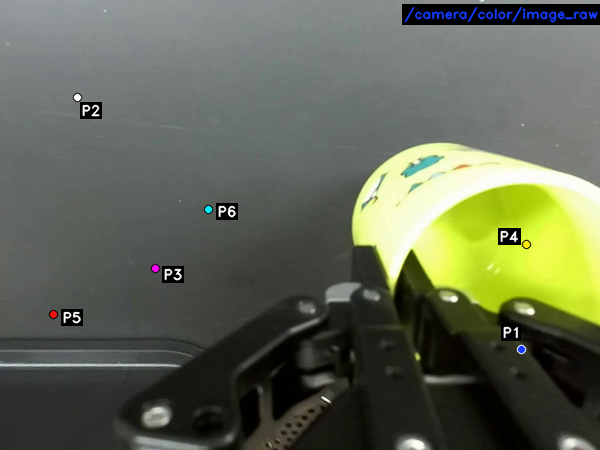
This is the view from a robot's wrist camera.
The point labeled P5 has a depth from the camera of 38.3 cm.
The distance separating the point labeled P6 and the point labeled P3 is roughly 6.8 cm.
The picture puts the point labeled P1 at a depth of 9.6 cm.
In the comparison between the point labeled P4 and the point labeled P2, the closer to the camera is the point labeled P4.
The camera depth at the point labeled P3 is 36.4 cm.
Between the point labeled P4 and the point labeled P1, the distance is 13.0 cm.
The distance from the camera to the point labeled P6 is 34.5 cm.
